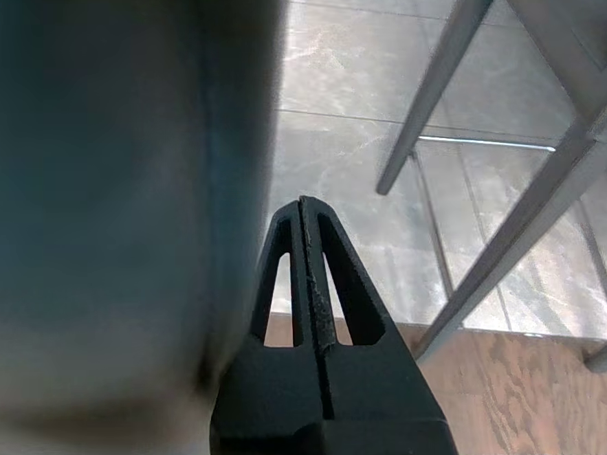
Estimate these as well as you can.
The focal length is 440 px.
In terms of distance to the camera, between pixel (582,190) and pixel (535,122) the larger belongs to pixel (535,122).
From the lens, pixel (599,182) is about 1.24 m away.
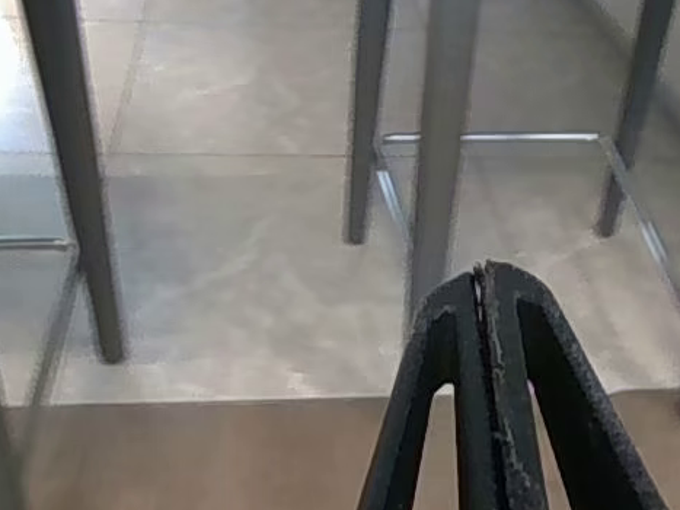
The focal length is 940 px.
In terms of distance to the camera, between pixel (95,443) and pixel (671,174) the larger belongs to pixel (671,174).
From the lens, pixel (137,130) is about 1.68 m away.
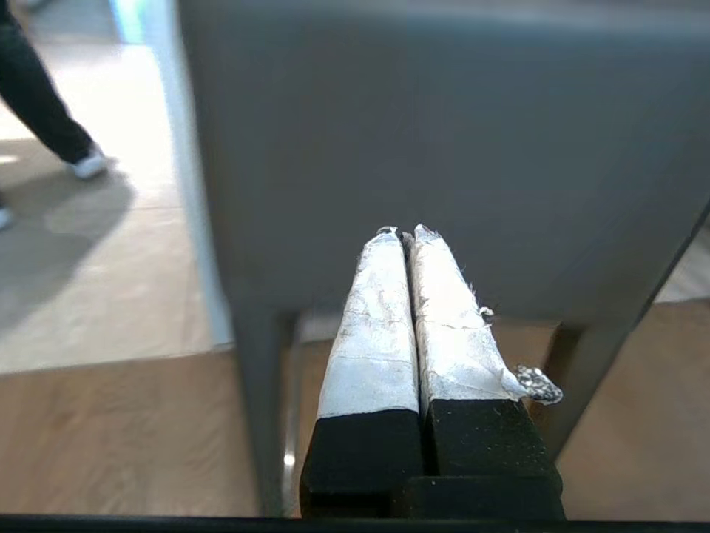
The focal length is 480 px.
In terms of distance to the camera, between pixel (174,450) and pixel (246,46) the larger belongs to pixel (174,450).
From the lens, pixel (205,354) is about 1.06 m away.
